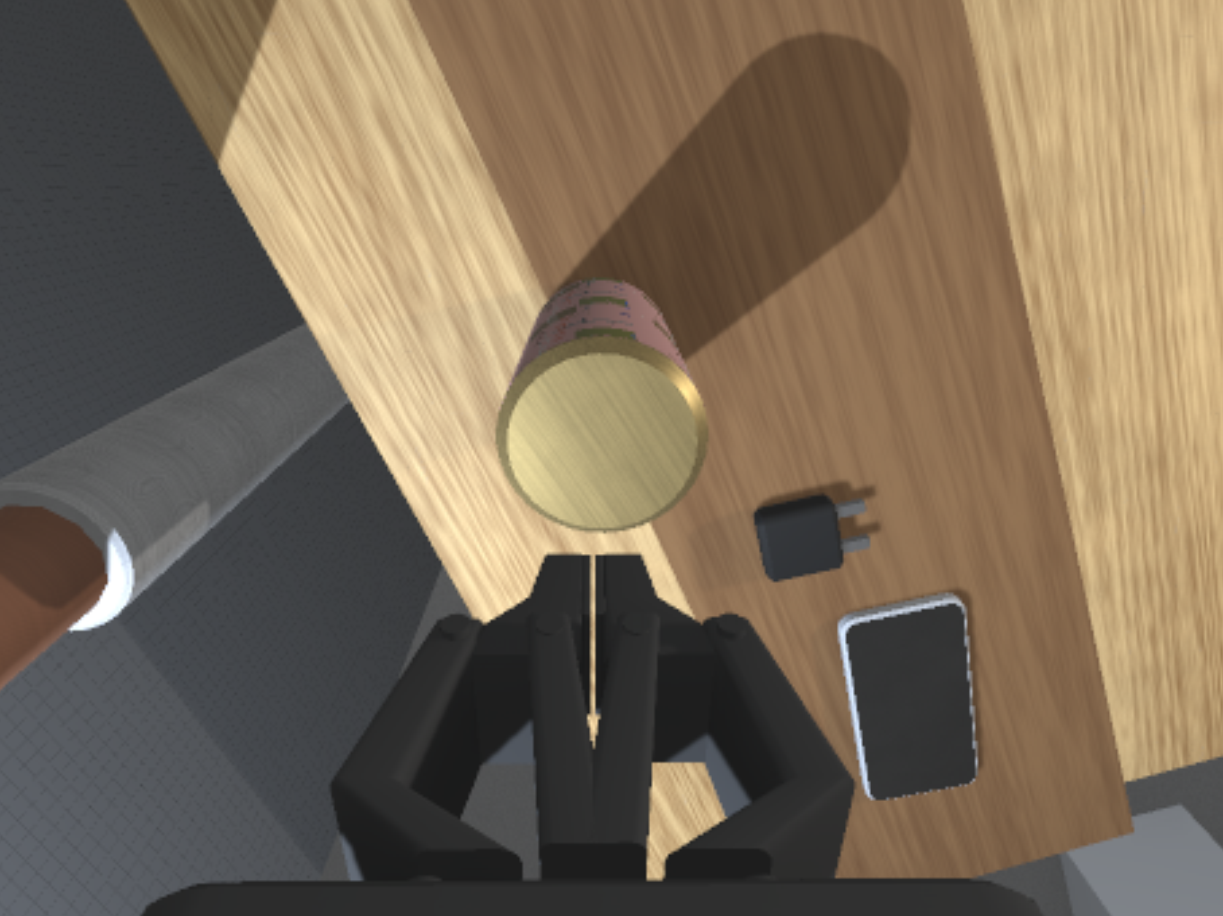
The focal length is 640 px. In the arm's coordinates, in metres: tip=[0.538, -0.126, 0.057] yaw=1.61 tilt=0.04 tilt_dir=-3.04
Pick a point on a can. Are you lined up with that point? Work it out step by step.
Can: pixel (602, 413)
Where the gripper would land: (594, 456)
Offset right in the picture ~ 0.002 m
Offset up in the picture ~ 0.014 m
Picture right, in the arm's axes = (cos(yaw), sin(yaw)) = (cos(1.61), sin(1.61)) = (-0.039, 0.999)
Picture up, in the arm's axes = (-sin(yaw), cos(yaw)) = (-0.999, -0.039)
Move = offset right * picture right + offset up * picture up = 0.002 * (-0.039, 0.999) + 0.014 * (-0.999, -0.039) = (-0.014, 0.001) m
Goal = tip + move = (0.538, -0.126) + (-0.014, 0.001) = (0.524, -0.125) m
Distance to move = sqrt((-0.014)**2 + 0.001**2) = 0.014 m
Lined up (within 0.02 m)? 0.014 < 0.02, so yes
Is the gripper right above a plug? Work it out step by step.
Plug: pixel (806, 537)
Where the gripper would land: (594, 456)
Offset right in the picture ~ 0.108 m
Offset up in the picture ~ -0.093 m
Picture right, in the arm's axes = (cos(yaw), sin(yaw)) = (cos(1.61), sin(1.61)) = (-0.039, 0.999)
Picture up, in the arm's axes = (-sin(yaw), cos(yaw)) = (-0.999, -0.039)
Move = offset right * picture right + offset up * picture up = 0.108 * (-0.039, 0.999) + (-0.093) * (-0.999, -0.039) = (0.089, 0.112) m
Goal = tip + move = (0.538, -0.126) + (0.089, 0.112) = (0.627, -0.014) m
Distance to move = sqrt(0.089**2 + 0.112**2) = 0.143 m
Lined up (within 0.02 m)? 0.143 >= 0.02, so no
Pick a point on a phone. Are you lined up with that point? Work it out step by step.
Phone: pixel (911, 696)
Where the gripper would land: (594, 456)
Offset right in the picture ~ 0.186 m
Offset up in the picture ~ -0.206 m
Picture right, in the arm's axes = (cos(yaw), sin(yaw)) = (cos(1.61), sin(1.61)) = (-0.039, 0.999)
Picture up, in the arm's axes = (-sin(yaw), cos(yaw)) = (-0.999, -0.039)
Move = offset right * picture right + offset up * picture up = 0.186 * (-0.039, 0.999) + (-0.206) * (-0.999, -0.039) = (0.199, 0.194) m
Goal = tip + move = (0.538, -0.126) + (0.199, 0.194) = (0.737, 0.068) m
Distance to move = sqrt(0.199**2 + 0.194**2) = 0.278 m
Lined up (within 0.02 m)? 0.278 >= 0.02, so no
